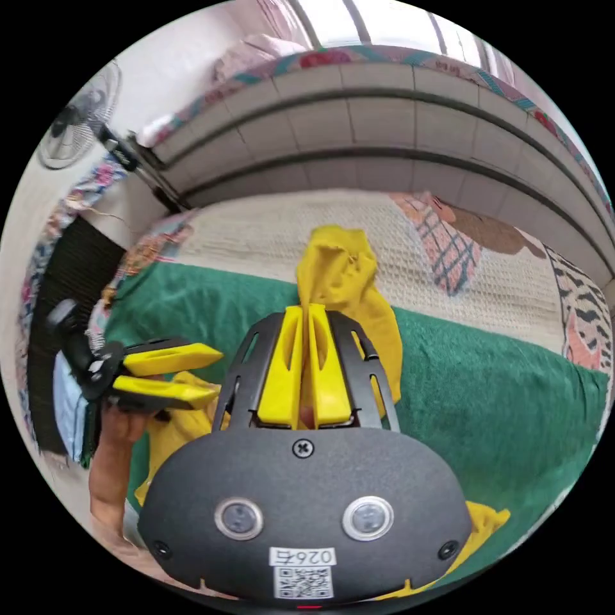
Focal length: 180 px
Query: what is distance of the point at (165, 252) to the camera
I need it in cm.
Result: Its depth is about 36.1 cm.
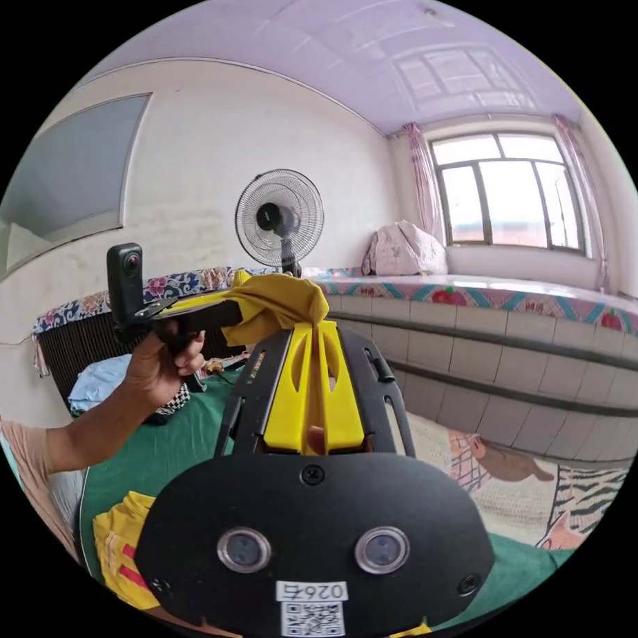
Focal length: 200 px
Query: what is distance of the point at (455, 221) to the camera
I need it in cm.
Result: Its depth is about 299.2 cm.
